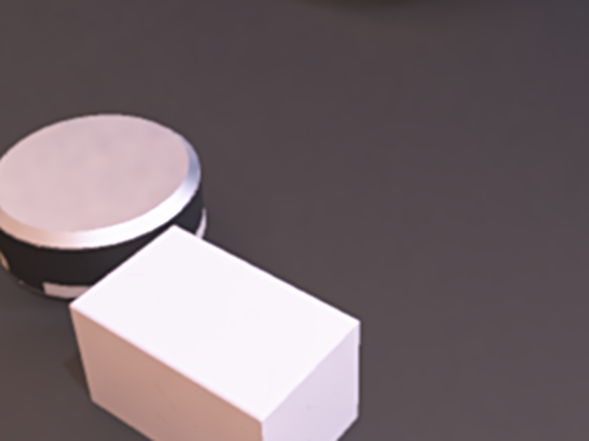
[INFO] the can located at (91,200) ↔ the box located at (219,365) distance: 0.114 metres
[INFO] the surface at (353,382) / the surface at (541,111) distance: 0.216 metres
[INFO] farther from camera (the box located at (219,365) vs the can located at (91,200)): The can
[INFO] direct distance the surface at (190,398)–the surface at (46,275): 0.106 metres
[INFO] the surface at (353,382) vs the surface at (46,275) farther: The surface at (46,275)
[INFO] depth gap the surface at (541,111) vs the surface at (190,398): 0.179 metres
